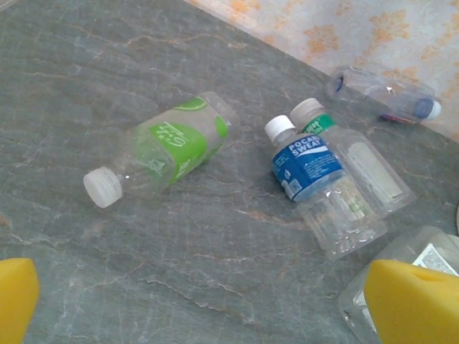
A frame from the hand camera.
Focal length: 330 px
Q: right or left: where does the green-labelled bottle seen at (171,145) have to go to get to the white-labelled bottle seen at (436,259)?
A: Right
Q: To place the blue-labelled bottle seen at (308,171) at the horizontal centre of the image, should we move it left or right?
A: Left
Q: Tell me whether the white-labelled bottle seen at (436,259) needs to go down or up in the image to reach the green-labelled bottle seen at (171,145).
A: Up
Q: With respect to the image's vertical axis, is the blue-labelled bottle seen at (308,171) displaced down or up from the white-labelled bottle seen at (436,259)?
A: Up
